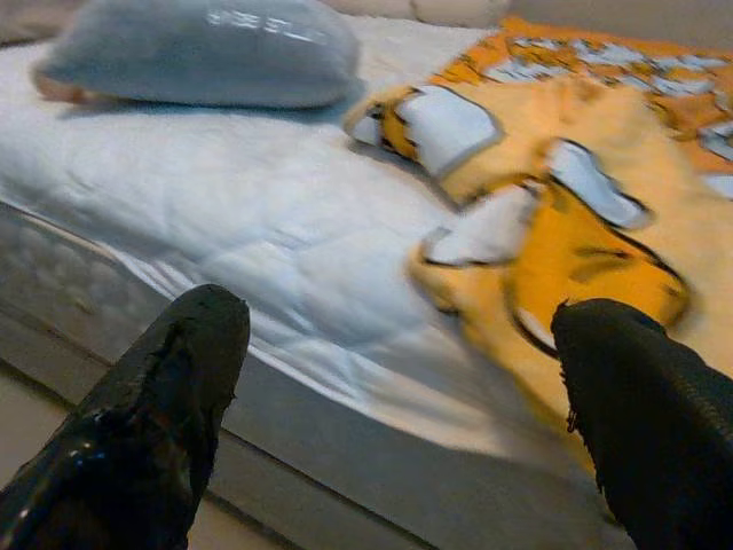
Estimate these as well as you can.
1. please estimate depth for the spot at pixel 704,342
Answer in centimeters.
That's 25.8 centimeters.
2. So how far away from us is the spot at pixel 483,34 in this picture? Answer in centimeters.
Depth: 113.6 centimeters.
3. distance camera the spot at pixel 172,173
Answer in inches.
I'd estimate 20.0 inches.
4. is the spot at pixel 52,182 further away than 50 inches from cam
no
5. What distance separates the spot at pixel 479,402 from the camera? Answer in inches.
Close to 13.6 inches.
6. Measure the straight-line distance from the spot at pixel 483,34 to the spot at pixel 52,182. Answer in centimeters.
roughly 100.3 centimeters
